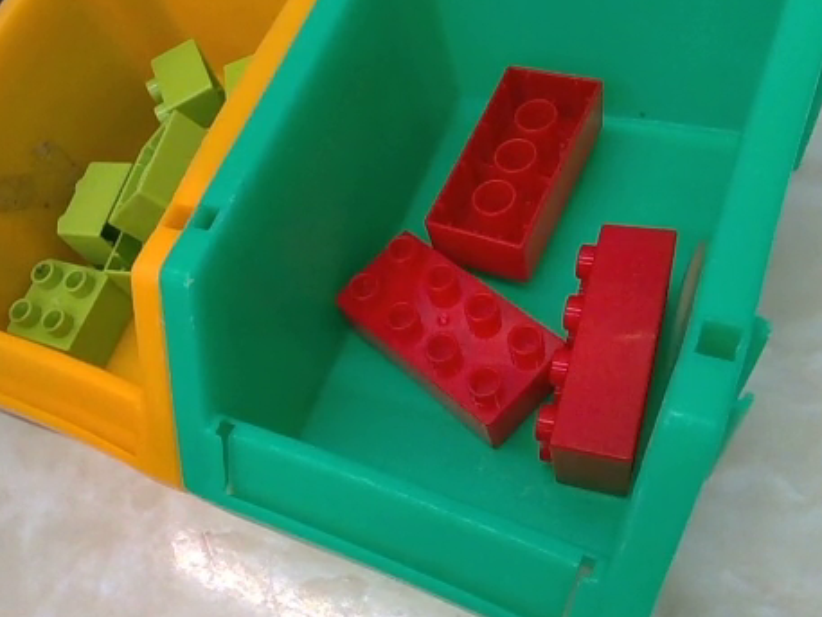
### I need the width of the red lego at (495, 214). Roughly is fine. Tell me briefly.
About 35 mm across.

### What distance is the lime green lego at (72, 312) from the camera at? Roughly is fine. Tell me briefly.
About 246 mm.

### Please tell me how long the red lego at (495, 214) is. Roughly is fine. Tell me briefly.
Roughly 67 mm.

